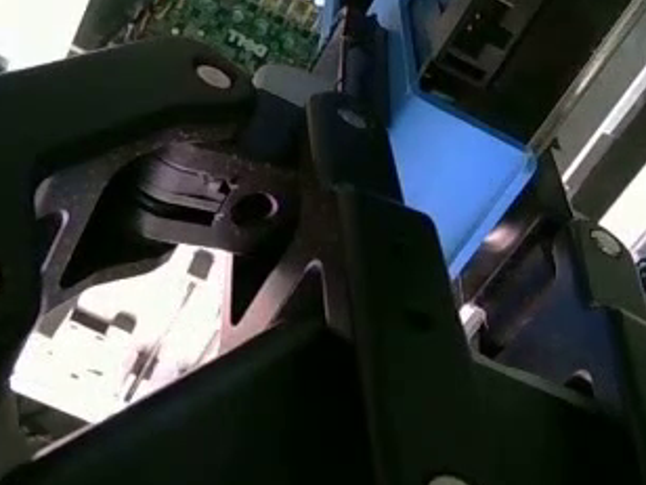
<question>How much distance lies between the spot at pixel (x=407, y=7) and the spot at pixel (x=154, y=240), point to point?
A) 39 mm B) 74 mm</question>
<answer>B)</answer>
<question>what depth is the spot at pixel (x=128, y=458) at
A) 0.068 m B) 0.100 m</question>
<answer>A)</answer>
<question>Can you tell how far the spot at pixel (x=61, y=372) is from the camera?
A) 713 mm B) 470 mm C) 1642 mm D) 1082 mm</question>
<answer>A)</answer>
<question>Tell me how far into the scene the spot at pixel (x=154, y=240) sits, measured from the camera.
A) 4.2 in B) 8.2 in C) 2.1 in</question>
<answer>A)</answer>
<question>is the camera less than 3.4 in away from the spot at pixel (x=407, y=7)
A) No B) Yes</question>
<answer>A)</answer>
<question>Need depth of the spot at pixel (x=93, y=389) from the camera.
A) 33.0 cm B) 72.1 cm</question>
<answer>B)</answer>
